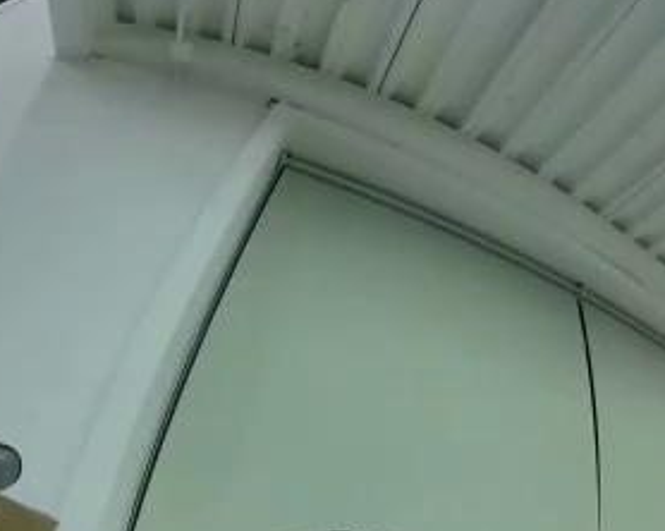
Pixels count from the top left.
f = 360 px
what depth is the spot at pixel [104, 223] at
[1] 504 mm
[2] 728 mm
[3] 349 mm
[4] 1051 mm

4

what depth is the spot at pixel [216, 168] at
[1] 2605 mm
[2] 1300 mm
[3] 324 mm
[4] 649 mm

2

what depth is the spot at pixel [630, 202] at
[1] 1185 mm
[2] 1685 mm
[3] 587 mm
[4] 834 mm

2

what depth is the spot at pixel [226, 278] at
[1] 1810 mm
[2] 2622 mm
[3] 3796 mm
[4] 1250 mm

4

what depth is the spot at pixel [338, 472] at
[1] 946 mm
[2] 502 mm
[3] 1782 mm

1

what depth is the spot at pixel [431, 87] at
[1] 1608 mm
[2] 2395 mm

1

